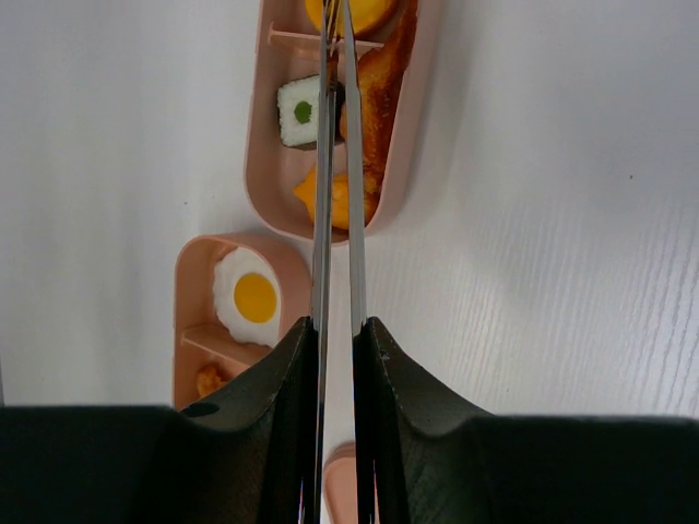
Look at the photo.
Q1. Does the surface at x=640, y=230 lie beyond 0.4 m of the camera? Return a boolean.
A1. false

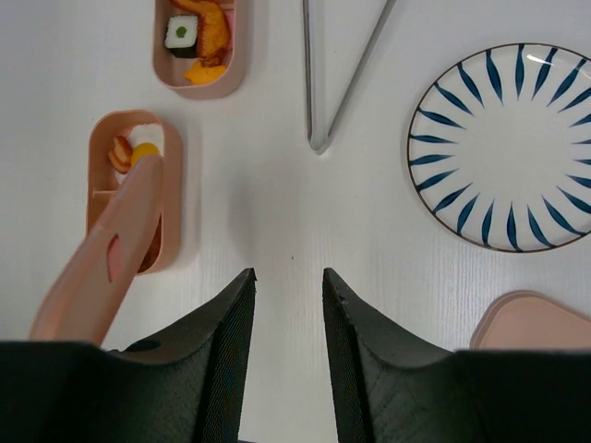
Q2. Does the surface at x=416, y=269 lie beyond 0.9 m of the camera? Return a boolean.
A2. false

